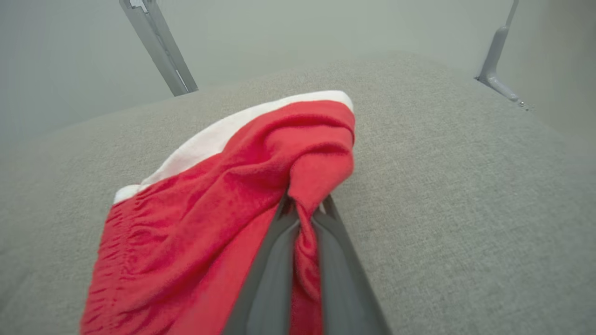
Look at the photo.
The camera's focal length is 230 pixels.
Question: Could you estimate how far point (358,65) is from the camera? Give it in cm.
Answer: 32.7 cm

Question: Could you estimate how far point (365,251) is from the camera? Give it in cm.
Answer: 14.5 cm

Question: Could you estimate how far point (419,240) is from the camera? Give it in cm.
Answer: 14.6 cm

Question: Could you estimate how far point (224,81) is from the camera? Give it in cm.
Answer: 61.6 cm

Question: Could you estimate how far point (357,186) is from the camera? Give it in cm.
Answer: 17.9 cm

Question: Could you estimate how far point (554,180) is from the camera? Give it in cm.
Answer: 16.2 cm

